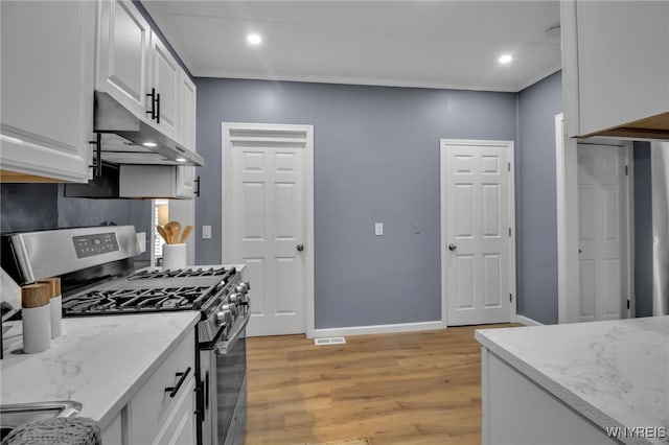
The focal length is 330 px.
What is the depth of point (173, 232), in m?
2.25
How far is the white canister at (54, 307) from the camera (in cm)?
97.3
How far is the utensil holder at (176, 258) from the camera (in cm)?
220.3
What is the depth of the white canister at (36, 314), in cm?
87.2
